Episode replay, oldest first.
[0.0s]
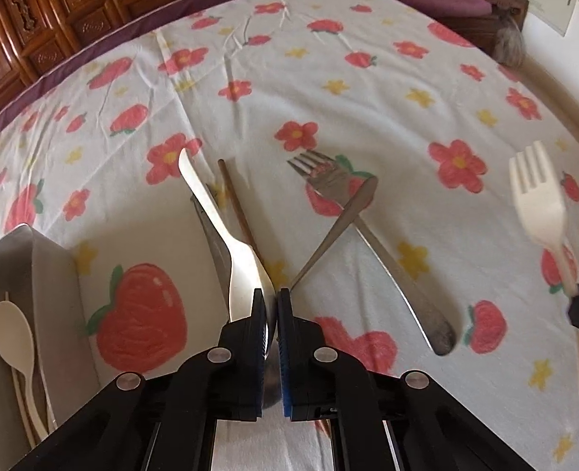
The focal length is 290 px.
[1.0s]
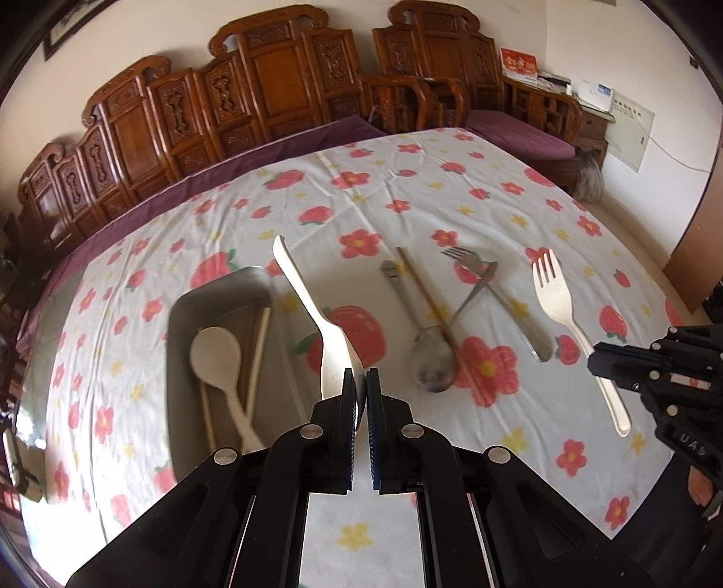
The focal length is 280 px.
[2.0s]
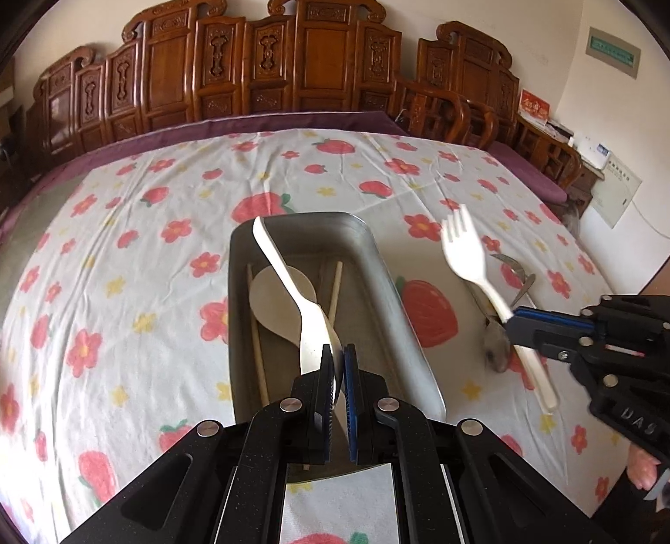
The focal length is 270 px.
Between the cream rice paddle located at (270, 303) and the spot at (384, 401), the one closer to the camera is the spot at (384, 401).
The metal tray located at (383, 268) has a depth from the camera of 0.210 m.
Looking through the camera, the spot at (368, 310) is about 0.245 m away.
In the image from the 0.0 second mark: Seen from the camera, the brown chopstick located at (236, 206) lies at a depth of 0.206 m.
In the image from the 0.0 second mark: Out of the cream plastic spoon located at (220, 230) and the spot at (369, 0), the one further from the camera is the spot at (369, 0).
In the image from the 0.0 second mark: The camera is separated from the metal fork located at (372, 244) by 0.186 m.
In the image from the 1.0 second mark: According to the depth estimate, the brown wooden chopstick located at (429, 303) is 0.283 m from the camera.
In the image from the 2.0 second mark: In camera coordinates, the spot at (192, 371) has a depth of 0.186 m.
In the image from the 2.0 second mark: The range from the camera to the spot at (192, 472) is 0.046 m.
